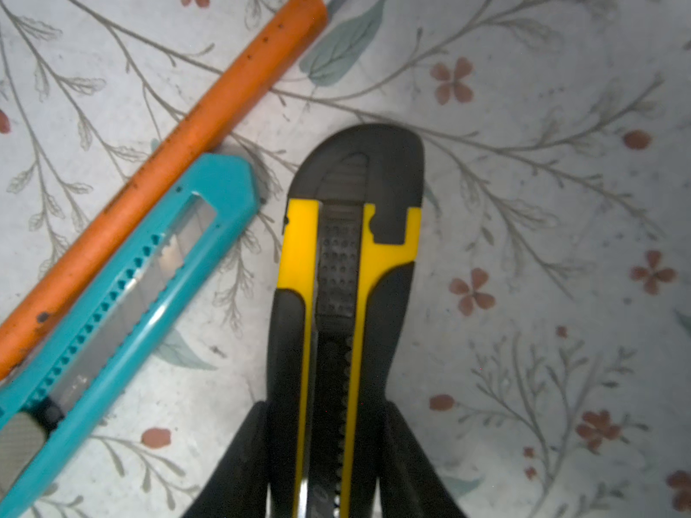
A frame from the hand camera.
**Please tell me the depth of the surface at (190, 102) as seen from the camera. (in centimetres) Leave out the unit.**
9.2

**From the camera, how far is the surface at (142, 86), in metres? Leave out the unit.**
0.091

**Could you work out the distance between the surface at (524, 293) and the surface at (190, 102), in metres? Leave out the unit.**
0.123

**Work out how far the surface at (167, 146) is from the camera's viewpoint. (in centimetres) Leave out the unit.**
8.4

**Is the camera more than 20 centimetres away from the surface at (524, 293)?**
nope

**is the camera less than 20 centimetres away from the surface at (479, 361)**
yep

